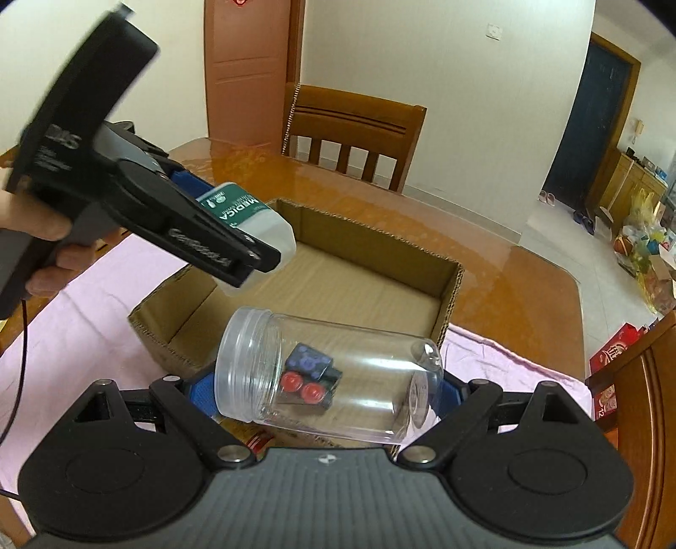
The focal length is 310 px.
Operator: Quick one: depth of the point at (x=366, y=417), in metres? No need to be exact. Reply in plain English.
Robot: 0.1 m.
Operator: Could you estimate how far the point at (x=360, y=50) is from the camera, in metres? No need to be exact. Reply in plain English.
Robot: Roughly 1.6 m from the viewpoint.
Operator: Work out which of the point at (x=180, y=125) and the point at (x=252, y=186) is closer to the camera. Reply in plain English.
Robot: The point at (x=252, y=186) sits closer.
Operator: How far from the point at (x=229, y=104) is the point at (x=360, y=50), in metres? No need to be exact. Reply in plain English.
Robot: Approximately 0.9 m.
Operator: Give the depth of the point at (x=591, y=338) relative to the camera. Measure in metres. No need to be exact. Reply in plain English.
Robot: 1.3 m.
